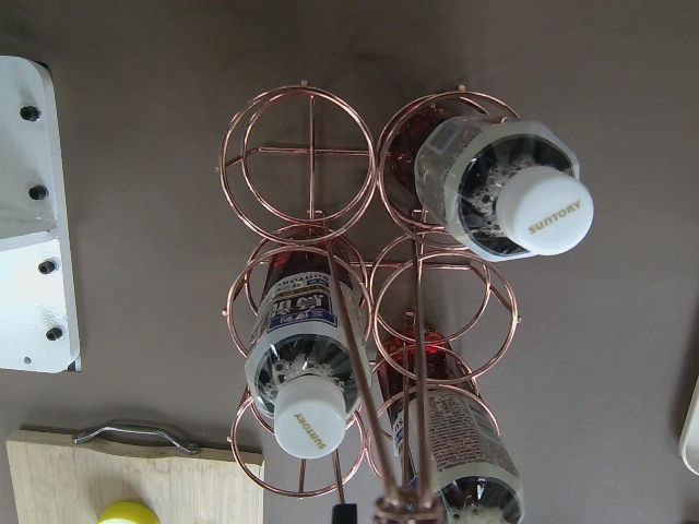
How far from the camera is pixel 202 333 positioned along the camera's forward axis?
44.3cm

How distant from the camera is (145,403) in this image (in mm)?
466

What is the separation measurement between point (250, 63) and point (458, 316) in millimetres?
257

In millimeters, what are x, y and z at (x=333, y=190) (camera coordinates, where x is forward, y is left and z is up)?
(400, 13, 59)

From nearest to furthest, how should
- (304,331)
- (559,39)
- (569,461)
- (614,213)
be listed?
(304,331) → (559,39) → (614,213) → (569,461)

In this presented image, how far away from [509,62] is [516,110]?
1.35 inches

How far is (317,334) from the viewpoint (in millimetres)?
259

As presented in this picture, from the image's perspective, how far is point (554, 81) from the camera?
0.37m

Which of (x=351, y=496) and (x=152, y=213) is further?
(x=351, y=496)

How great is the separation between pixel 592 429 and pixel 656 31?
1.071ft

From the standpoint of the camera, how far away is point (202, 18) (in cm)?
36.7

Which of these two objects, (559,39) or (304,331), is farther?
(559,39)

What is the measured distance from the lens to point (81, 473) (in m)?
0.48

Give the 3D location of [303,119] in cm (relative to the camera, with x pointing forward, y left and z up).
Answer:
(38.5, 3.6, 11.0)

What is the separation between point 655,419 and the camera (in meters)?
0.45

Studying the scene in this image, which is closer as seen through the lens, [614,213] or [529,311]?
[614,213]

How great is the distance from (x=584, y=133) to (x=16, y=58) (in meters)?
0.42

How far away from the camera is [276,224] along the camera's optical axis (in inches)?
16.16

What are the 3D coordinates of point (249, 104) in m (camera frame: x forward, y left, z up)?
(0.381, 0.075, 0.121)

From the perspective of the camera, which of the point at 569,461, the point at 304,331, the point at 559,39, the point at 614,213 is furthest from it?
the point at 569,461

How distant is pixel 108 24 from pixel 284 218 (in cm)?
19.1

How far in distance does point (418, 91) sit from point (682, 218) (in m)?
0.23

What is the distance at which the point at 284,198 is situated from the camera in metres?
0.40
